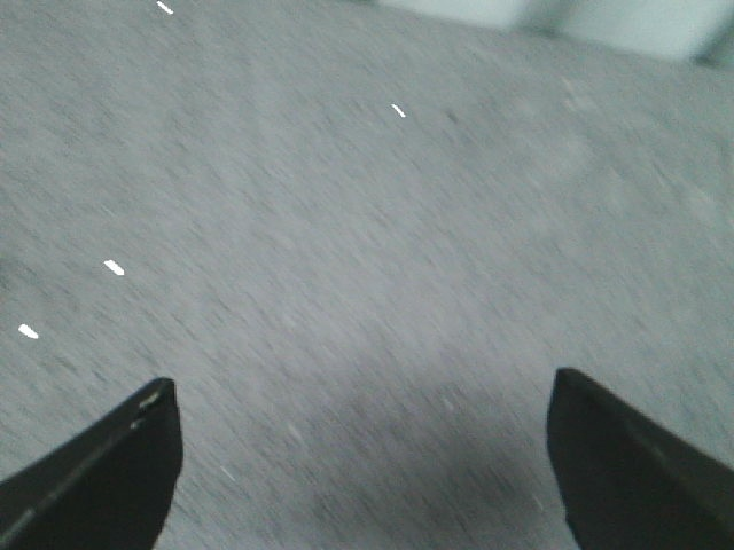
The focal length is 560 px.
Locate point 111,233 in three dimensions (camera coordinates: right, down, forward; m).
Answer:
(-0.149, -0.017, 0.337)

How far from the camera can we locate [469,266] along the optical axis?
1.204 ft

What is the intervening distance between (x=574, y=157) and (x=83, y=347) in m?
0.355

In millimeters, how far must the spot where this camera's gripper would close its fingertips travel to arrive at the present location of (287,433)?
197

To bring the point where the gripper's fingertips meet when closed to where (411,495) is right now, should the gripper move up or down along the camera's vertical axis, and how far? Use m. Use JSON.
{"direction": "down", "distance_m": 0.089}

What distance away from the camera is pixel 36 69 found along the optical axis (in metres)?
0.384

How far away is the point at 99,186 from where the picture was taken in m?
0.350

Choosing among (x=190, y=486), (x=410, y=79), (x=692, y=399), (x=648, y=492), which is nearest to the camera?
(x=648, y=492)

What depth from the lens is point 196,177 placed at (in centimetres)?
36.5

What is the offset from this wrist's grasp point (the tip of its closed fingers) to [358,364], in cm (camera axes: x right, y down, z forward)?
(-0.6, 2.7, 20.7)

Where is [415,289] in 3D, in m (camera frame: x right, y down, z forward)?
(0.033, 0.017, 0.352)

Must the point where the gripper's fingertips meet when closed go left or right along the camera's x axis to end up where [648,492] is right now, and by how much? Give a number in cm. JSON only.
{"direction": "right", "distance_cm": 3.7}

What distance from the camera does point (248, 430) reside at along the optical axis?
0.296 meters

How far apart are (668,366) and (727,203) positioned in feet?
0.518

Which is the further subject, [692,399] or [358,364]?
[692,399]

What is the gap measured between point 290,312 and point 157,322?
7.4 cm

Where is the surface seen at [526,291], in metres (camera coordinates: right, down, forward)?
(0.106, 0.019, 0.365)

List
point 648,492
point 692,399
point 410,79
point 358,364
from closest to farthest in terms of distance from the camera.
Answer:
point 648,492
point 358,364
point 692,399
point 410,79

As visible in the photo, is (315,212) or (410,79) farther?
(410,79)

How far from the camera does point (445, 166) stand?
0.403m

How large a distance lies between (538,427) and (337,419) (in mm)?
115

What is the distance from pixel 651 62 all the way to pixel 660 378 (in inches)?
11.59

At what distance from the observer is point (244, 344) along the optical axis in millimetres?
318

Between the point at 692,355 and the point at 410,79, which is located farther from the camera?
the point at 410,79

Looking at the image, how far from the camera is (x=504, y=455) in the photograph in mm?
312

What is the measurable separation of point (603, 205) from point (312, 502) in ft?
0.934

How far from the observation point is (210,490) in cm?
28.0
